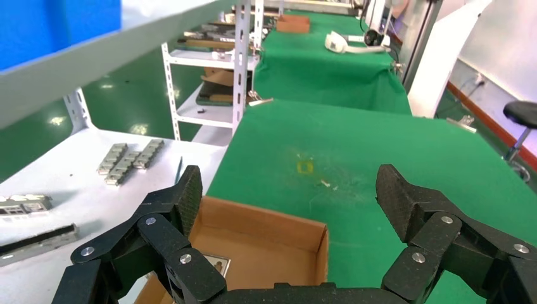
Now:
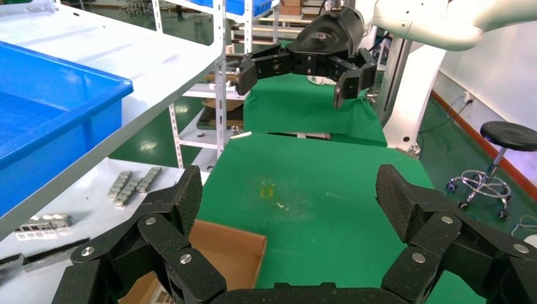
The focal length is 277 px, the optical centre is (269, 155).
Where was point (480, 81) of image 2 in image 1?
[493, 61]
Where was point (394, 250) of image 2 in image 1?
hidden
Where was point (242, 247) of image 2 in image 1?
[290, 239]
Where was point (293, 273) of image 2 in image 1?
[363, 274]
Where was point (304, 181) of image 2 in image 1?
[349, 154]
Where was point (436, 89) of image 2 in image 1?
hidden
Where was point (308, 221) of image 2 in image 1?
[365, 203]
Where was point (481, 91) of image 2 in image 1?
[495, 72]
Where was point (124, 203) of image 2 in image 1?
[119, 181]
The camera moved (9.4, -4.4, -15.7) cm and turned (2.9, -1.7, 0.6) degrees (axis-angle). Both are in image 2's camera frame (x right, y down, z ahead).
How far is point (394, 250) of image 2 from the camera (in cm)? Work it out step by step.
Match in image 1: hidden, so can't triangulate
Depth ≈ 56.9 cm
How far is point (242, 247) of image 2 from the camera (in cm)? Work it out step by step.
Match in image 1: (290, 239)
Lens distortion: small
Corrected for the turn = (290, 239) rotated by (-2.9, 1.7, -0.6) degrees = (300, 255)
Shift in x = 300 - 242 = 58 px
Pixels from centre = 300 - 269 = 31 px
Depth = (focal length * move right - pixels from centre * move ahead) / shift = (277 * 9.4 - 31 * (-15.7)) / 58 = (2603.8 - (-486.7)) / 58 = 3090.5 / 58 = 53.3 cm
